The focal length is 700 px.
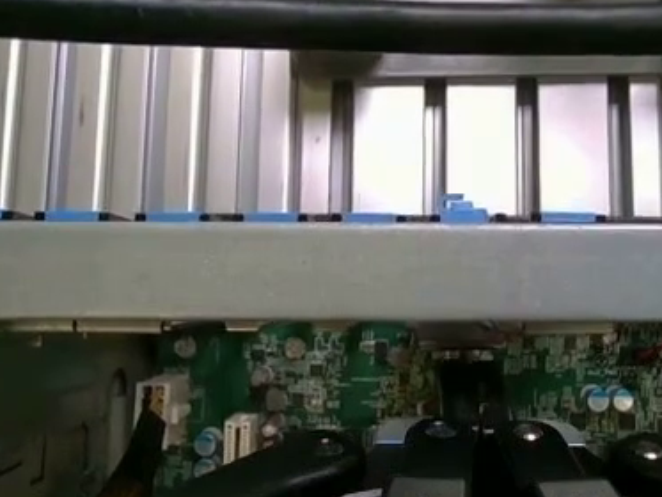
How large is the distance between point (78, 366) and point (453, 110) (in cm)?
17.1

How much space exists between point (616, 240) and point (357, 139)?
0.188 m

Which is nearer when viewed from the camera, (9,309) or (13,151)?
(9,309)

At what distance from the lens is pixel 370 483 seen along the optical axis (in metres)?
0.111

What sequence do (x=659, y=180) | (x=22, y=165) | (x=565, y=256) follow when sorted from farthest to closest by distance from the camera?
1. (x=22, y=165)
2. (x=659, y=180)
3. (x=565, y=256)

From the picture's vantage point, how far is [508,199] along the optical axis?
0.286 metres

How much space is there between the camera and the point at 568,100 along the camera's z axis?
285 mm

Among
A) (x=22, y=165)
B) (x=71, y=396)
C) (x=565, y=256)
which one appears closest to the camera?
(x=565, y=256)

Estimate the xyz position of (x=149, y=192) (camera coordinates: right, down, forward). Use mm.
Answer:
(-74, -24, 299)

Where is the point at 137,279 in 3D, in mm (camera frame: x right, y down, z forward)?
(-32, 5, 123)

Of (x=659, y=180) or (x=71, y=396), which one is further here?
(x=659, y=180)

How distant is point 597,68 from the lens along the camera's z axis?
0.926 feet

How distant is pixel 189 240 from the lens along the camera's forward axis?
0.122 metres

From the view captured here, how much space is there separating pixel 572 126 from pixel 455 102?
0.051 m

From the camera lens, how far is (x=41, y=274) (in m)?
0.125

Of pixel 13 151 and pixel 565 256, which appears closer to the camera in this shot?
pixel 565 256

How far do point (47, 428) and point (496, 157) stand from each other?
190 millimetres

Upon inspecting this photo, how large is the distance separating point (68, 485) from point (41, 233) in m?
0.136

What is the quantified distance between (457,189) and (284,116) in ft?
0.258

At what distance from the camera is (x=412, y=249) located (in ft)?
0.388

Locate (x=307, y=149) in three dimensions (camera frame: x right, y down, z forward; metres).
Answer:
(-0.009, -0.042, 0.294)

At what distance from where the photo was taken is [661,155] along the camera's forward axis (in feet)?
0.920

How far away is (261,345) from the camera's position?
27.5 centimetres
